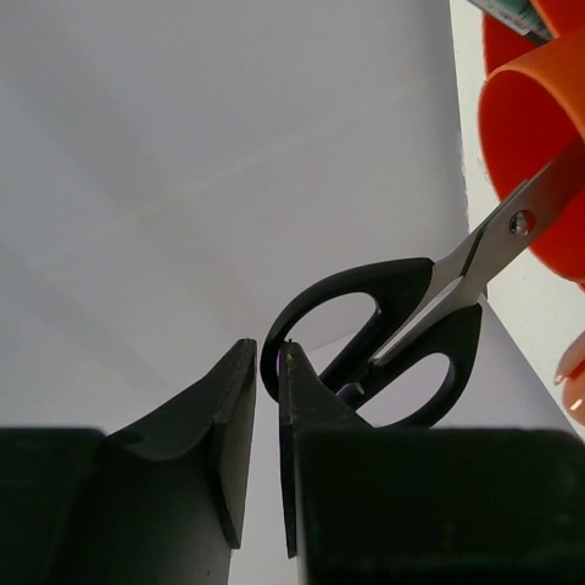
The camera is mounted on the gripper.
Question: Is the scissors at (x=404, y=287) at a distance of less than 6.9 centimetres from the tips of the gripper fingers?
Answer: yes

